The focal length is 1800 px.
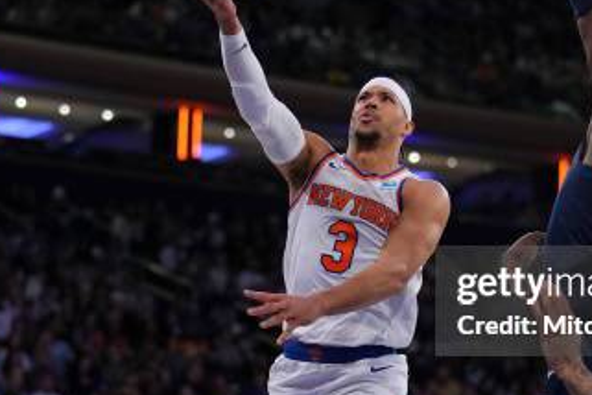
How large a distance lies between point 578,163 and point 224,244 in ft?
68.1

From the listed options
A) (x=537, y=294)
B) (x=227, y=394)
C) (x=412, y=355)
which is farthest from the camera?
(x=412, y=355)

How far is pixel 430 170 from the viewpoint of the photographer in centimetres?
3159

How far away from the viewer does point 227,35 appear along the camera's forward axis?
7.48m

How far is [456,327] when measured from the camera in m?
24.9

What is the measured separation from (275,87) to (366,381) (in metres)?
19.7

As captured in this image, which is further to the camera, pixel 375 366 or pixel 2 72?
pixel 2 72

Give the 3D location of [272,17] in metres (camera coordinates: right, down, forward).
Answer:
(-0.37, -2.78, 27.83)

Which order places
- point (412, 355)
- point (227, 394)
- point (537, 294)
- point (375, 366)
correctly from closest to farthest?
point (537, 294)
point (375, 366)
point (227, 394)
point (412, 355)

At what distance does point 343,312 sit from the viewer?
283 inches

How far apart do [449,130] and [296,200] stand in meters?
20.8

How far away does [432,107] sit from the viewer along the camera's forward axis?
2812 centimetres

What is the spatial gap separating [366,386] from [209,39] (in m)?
20.2

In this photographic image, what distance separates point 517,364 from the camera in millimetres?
26688

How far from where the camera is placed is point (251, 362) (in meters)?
23.9

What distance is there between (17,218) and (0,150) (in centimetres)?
119

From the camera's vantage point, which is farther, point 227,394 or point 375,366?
point 227,394

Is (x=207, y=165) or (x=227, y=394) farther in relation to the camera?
(x=207, y=165)

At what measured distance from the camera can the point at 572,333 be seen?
590 centimetres

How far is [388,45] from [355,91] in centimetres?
111

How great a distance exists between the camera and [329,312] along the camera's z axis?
6.98 m

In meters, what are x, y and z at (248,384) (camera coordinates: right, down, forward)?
(-0.61, 2.39, 23.03)

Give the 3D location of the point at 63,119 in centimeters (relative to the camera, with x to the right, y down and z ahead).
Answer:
(-384, -130, 2982)
